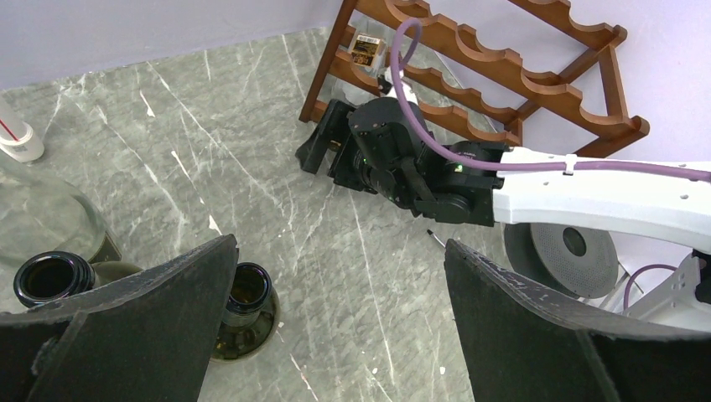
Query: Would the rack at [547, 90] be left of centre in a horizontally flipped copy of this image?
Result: yes
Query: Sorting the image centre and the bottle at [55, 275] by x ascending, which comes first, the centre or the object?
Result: the object
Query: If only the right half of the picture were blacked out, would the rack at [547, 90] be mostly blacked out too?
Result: yes
